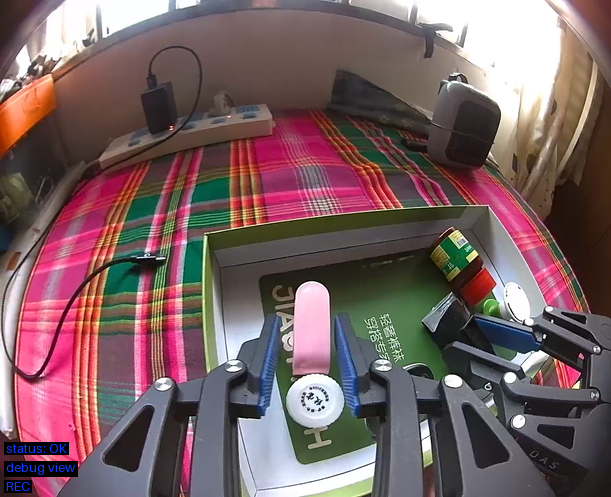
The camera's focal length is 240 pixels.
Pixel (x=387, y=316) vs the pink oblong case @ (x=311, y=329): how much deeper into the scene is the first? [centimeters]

3.1 cm.

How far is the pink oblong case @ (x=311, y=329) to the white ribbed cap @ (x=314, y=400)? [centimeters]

3.4 cm.

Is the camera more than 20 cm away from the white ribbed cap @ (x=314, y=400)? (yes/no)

No.

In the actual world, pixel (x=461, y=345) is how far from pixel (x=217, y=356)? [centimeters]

13.2 cm.

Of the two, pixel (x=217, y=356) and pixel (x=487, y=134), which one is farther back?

Pixel (x=487, y=134).

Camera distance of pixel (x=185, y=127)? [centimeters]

24.5 cm.

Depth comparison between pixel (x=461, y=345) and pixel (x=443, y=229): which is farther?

Pixel (x=443, y=229).

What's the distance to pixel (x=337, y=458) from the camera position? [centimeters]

9.0 cm.

